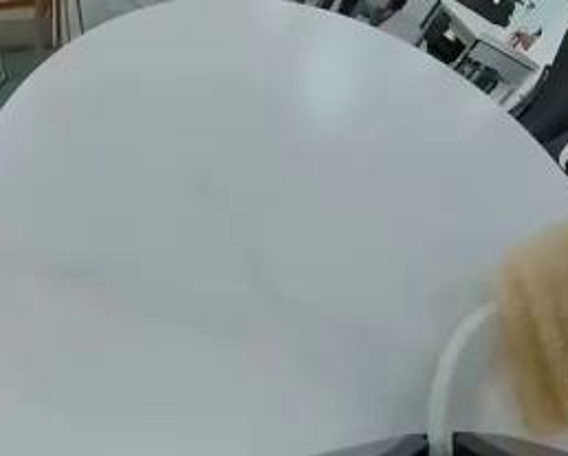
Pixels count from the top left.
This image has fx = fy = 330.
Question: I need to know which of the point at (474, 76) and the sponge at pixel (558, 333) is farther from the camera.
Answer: The point at (474, 76).

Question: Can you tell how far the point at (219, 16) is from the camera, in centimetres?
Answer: 28.5 centimetres.

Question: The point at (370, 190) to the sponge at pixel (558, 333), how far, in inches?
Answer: 5.6 inches.

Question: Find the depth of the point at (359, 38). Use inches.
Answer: 13.5 inches.

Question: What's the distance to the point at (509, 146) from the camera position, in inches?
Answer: 12.4 inches.

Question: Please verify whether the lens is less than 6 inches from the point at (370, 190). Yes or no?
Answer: No.

